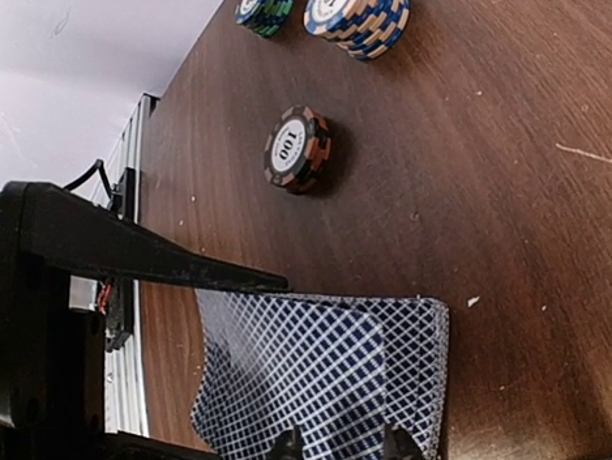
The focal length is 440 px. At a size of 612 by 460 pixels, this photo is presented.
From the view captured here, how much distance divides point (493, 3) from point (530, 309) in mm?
112

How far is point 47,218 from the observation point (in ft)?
0.36

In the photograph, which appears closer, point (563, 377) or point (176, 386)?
point (563, 377)

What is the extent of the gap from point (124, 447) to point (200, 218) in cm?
18.3

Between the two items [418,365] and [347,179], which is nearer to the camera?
[418,365]

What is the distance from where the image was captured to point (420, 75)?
166 millimetres

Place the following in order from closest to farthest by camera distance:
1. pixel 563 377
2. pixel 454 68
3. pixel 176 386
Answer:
1. pixel 563 377
2. pixel 454 68
3. pixel 176 386

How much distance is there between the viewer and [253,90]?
27.9cm

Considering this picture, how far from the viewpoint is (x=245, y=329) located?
134 millimetres

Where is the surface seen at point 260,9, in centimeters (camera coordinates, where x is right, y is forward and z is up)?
(-3.1, 25.8, 14.0)

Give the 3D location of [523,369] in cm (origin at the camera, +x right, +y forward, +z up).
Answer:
(6.1, 11.1, -4.0)

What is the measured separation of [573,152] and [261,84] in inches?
8.15

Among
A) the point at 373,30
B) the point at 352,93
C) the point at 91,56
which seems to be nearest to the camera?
the point at 373,30

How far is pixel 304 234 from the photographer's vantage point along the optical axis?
8.00 inches

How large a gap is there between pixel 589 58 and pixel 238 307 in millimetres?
135

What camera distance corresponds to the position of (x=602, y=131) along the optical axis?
10.4 cm

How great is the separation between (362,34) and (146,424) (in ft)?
1.04

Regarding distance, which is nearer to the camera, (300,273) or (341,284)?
(341,284)

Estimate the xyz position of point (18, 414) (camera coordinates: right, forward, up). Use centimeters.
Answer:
(-8.1, 9.9, -5.2)

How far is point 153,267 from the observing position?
4.59 inches

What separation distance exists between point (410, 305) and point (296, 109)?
115 millimetres

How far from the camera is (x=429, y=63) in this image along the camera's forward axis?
0.16 metres

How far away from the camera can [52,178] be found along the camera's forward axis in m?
0.63
